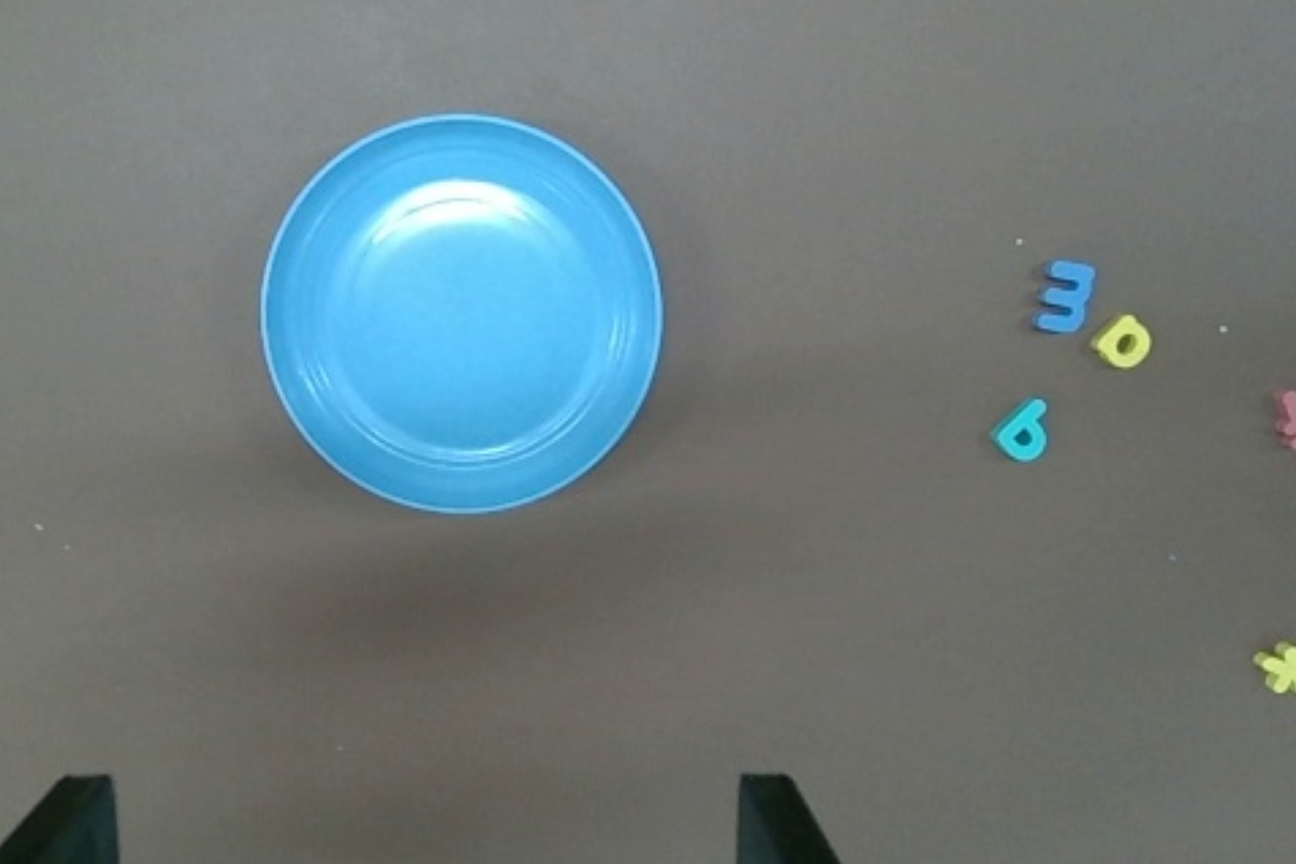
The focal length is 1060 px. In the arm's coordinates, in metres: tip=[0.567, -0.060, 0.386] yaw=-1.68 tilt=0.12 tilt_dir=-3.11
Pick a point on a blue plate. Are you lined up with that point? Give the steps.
Blue plate: pixel (463, 308)
Going straight down, the gripper lands at: (464, 369)
Error right in the image ~ 0.001 m
Error up in the image ~ 0.031 m
Image right, in the arm's axes = (cos(yaw), sin(yaw)) = (cos(-1.68), sin(-1.68)) = (-0.109, -0.994)
Image up, in the arm's axes = (-sin(yaw), cos(yaw)) = (0.994, -0.109)
Move = error right * image right + error up * image up = 0.001 * (-0.109, -0.994) + 0.031 * (0.994, -0.109) = (0.031, -0.004) m
New position = tip + move = (0.567, -0.060) + (0.031, -0.004) = (0.598, -0.064) m
Length of the move = sqrt(0.031**2 + (-0.004)**2) = 0.031 m
Lined up (within 0.02 m)? 0.031 >= 0.02, so no
